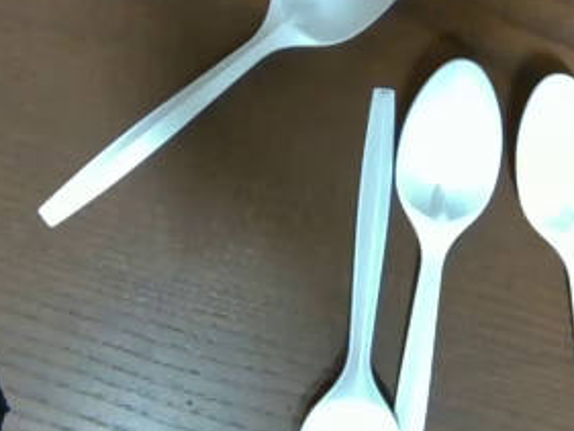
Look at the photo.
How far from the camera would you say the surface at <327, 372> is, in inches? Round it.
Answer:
10 in
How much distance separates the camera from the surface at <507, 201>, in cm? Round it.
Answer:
25 cm
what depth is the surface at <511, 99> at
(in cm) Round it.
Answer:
25 cm
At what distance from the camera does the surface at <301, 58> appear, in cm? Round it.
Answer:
24 cm
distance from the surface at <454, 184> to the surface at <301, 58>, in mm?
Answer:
73 mm
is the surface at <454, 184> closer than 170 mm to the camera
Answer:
nope
